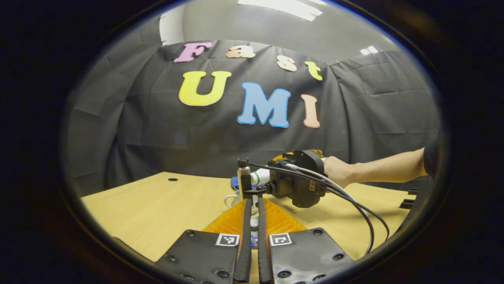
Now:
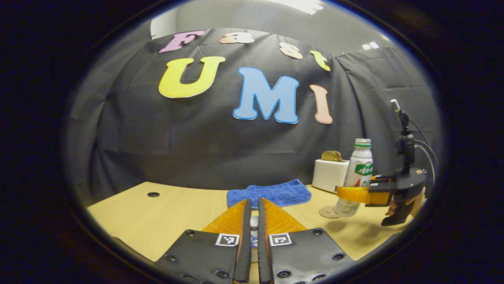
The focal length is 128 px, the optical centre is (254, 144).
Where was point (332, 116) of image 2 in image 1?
[320, 121]
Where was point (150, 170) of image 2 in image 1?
[168, 162]
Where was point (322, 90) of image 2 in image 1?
[312, 98]
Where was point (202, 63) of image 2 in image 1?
[213, 77]
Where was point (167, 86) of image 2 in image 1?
[186, 96]
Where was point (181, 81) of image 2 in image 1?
[197, 92]
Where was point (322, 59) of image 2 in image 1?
[316, 69]
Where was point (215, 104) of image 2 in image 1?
[223, 111]
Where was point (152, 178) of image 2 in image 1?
[170, 169]
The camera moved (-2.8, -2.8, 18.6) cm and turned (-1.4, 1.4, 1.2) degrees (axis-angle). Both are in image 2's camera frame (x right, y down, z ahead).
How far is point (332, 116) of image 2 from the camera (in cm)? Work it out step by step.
Same point in image 1: (320, 121)
Lens distortion: too large to triangulate
Depth by eye: about 72.0 cm
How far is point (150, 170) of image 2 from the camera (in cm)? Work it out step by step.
Same point in image 1: (168, 162)
Lens distortion: too large to triangulate
Depth by eye: about 45.6 cm
